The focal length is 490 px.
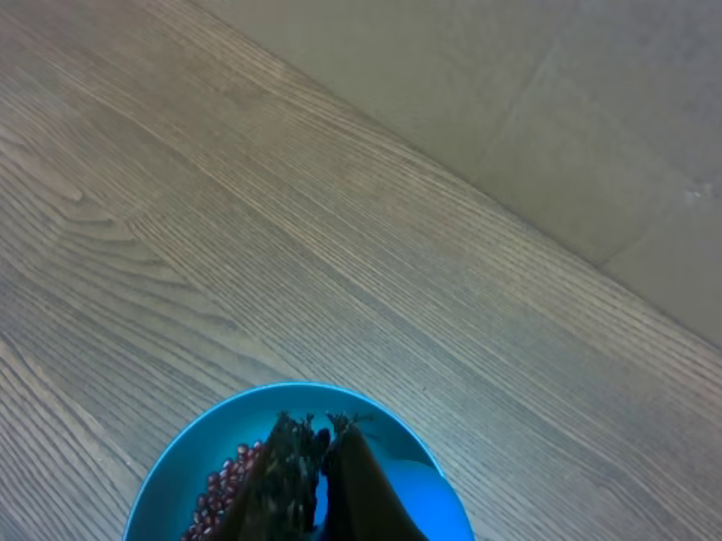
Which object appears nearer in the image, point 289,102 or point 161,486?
point 161,486

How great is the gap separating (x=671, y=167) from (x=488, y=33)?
16.6 cm

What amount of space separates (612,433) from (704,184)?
0.649 ft

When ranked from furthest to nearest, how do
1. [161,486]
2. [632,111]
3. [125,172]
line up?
[125,172], [632,111], [161,486]

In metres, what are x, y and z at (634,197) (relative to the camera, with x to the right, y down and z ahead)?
(0.215, -0.058, 0.398)

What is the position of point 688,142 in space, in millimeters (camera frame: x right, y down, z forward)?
(223, -88, 345)

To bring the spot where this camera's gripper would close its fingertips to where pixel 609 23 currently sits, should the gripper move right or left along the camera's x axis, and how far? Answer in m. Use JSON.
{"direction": "right", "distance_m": 0.166}

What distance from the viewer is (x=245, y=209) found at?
0.433 m

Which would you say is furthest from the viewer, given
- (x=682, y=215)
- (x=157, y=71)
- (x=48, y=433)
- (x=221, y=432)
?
(x=157, y=71)

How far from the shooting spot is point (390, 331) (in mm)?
402

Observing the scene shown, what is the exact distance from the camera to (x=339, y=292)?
41.1 cm

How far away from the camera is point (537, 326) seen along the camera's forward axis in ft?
1.398

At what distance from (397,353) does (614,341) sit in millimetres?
191

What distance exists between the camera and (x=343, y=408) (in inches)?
10.92

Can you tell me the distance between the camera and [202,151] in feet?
1.492

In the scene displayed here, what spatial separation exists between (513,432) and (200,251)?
0.951 ft

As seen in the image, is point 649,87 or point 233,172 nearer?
point 649,87

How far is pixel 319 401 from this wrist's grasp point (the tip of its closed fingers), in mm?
187

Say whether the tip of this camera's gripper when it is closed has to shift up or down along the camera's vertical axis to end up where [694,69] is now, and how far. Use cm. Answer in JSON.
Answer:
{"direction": "up", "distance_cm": 15.9}

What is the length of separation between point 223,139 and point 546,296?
0.334m

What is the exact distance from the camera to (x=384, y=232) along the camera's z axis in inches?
17.51

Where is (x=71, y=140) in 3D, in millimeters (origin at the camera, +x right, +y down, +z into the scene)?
(-271, -122, 436)

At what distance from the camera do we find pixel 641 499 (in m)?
0.373

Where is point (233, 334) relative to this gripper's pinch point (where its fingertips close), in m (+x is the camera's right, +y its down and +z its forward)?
(-0.094, 0.016, 0.284)

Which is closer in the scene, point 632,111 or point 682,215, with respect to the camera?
point 632,111

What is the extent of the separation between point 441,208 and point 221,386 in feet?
0.840

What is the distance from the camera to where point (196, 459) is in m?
0.271
